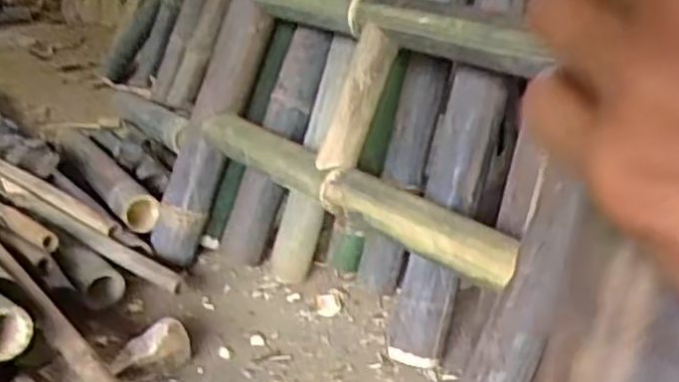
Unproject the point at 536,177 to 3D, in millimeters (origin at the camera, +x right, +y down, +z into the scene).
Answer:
(219, -15, 814)

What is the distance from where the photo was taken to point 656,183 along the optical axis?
14.5 centimetres

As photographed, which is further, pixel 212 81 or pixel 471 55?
pixel 212 81

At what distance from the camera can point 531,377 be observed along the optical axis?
0.66m

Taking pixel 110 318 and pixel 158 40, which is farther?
pixel 158 40

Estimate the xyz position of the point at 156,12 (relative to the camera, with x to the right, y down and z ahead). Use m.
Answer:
(-0.517, -0.505, 2.096)

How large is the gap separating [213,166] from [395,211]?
1.217ft

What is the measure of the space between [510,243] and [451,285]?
0.568 feet

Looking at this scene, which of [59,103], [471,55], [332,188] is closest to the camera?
[471,55]

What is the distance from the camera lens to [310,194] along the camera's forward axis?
3.111 ft

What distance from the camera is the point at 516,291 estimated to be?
0.67m

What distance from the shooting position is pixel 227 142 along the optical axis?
1042 mm

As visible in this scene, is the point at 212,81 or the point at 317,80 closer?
the point at 317,80

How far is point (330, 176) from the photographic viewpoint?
0.89 metres

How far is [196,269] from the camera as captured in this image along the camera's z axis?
1136 mm

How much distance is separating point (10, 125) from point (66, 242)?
340 millimetres

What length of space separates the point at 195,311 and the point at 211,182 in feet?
0.64

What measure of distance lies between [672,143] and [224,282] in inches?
39.68

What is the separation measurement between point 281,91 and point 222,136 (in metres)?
0.14

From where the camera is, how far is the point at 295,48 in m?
1.08

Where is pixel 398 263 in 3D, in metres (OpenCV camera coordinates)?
(0.085, 0.104, 1.059)

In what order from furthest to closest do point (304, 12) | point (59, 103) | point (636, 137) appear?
point (59, 103), point (304, 12), point (636, 137)

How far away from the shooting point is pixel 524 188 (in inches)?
32.38
